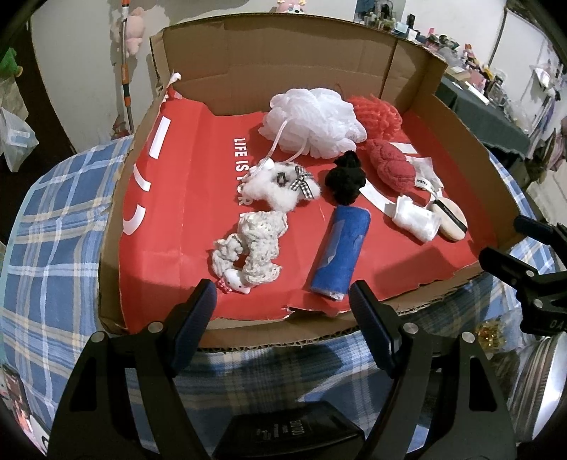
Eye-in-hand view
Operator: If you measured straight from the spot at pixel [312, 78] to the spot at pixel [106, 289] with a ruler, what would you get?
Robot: 11.6 inches
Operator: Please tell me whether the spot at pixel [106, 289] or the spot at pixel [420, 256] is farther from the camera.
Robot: The spot at pixel [420, 256]
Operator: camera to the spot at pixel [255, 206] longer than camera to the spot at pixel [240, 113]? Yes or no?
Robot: No
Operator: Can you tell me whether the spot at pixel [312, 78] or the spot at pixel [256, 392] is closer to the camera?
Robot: The spot at pixel [256, 392]
